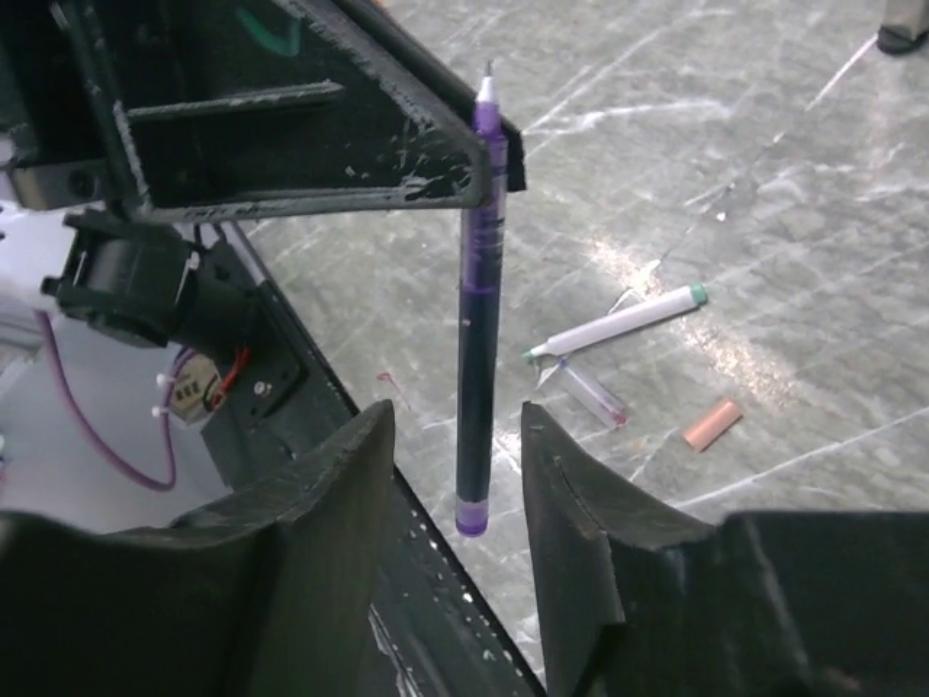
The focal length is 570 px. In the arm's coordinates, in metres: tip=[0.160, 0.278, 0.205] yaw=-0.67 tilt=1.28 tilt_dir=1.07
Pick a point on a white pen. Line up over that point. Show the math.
White pen: at (685, 298)
Spot straight below the gripper: (648, 491)
Offset right in the image: about 0.035 m
Offset up in the image: about 0.101 m
Image right, in the arm's axes = (cos(yaw), sin(yaw)) = (cos(-0.67), sin(-0.67)) = (0.784, -0.621)
Image up, in the arm's axes = (-sin(yaw), cos(yaw)) = (0.621, 0.784)
Move = offset right * image right + offset up * image up = 0.035 * (0.784, -0.621) + 0.101 * (0.621, 0.784) = (0.090, 0.057) m
New position = tip + move = (0.160, 0.278) + (0.090, 0.057) = (0.250, 0.335) m
Length of the move = sqrt(0.090^2 + 0.057^2) = 0.107 m
Already lined up (within 0.02 m)? 0.107 >= 0.02, so no
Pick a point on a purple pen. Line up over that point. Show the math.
Purple pen: at (482, 224)
Spot straight below the gripper: (648, 491)
Offset right in the image: about 0.027 m (measured in the arm's xy plane; from this camera angle, the point appears left of the landing spot)
Offset up in the image: about 0.032 m
Image right, in the arm's axes = (cos(yaw), sin(yaw)) = (cos(-0.67), sin(-0.67)) = (0.784, -0.621)
Image up, in the arm's axes = (-sin(yaw), cos(yaw)) = (0.621, 0.784)
Move = offset right * image right + offset up * image up = 0.027 * (0.784, -0.621) + 0.032 * (0.621, 0.784) = (0.041, 0.008) m
New position = tip + move = (0.160, 0.278) + (0.041, 0.008) = (0.201, 0.286) m
Length of the move = sqrt(0.041^2 + 0.008^2) = 0.042 m
Already lined up (within 0.02 m)? 0.042 >= 0.02, so no
